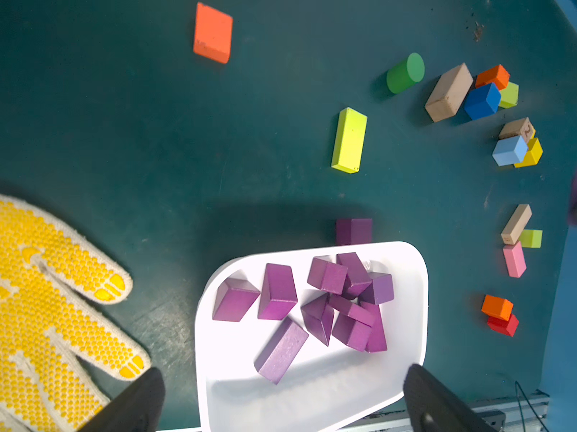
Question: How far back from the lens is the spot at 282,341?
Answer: 0.244 m

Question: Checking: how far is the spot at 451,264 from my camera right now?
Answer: 0.386 m

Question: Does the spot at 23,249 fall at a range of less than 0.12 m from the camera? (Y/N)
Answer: N

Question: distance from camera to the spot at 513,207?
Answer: 0.457 m

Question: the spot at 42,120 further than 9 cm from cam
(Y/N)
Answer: Y

